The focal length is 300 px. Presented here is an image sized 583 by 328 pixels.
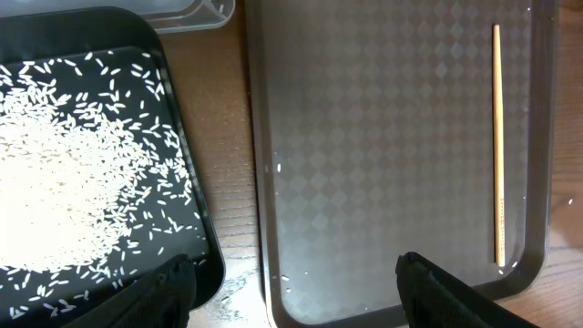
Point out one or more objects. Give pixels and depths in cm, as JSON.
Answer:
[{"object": "black tray", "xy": [197, 210], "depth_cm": 22.2}]

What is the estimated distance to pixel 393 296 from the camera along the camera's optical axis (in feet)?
0.92

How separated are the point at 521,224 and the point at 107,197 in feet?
1.29

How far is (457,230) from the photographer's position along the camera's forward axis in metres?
0.29

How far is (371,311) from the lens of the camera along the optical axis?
0.901 feet

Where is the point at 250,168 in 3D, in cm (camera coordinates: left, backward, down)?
(3.4, -23.2, 0.3)

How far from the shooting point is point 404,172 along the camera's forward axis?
0.883 feet

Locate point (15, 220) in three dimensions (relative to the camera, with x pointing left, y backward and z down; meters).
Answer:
(0.182, -0.191, 0.037)

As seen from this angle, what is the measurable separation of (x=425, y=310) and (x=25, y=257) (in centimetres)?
24.3

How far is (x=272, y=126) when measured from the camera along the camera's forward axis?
0.761 feet

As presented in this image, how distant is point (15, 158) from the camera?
18.8cm

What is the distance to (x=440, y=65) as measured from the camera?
268 mm

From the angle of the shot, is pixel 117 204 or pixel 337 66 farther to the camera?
pixel 337 66

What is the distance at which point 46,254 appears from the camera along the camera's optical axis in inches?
7.76

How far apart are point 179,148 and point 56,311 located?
0.14 m

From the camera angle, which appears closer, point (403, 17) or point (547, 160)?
point (403, 17)

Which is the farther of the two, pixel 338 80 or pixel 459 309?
pixel 338 80

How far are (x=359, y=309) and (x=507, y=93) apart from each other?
257mm
